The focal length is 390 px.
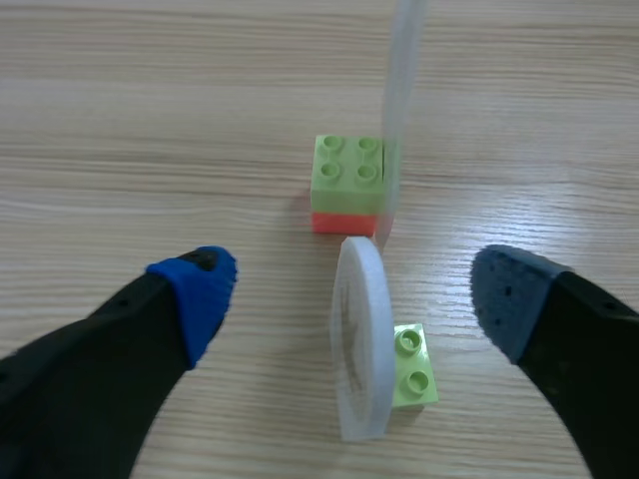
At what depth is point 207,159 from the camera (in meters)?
0.23

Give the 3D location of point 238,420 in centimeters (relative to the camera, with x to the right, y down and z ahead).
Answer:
(-3.6, 7.5, 16.8)

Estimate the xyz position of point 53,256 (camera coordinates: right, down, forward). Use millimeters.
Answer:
(-142, 5, 205)

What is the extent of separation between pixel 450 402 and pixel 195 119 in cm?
21.5

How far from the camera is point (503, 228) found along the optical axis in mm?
208

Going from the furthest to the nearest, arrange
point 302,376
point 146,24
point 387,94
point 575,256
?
point 146,24 > point 387,94 > point 575,256 > point 302,376

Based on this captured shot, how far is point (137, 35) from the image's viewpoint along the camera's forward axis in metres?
0.28

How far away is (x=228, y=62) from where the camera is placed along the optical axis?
27.0 centimetres

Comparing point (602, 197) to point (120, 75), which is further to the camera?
point (120, 75)

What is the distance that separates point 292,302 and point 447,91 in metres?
0.17

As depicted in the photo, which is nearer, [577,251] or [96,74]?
[577,251]

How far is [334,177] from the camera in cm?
17.1

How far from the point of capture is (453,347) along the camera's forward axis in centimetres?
18.0

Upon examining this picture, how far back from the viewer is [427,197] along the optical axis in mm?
217

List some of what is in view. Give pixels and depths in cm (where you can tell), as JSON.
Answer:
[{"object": "green brick", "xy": [414, 368], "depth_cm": 15.4}, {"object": "white disc", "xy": [359, 339]}]

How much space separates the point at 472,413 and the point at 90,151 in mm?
253

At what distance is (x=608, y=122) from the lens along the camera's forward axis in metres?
0.24

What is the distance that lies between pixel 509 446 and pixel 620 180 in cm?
16.3
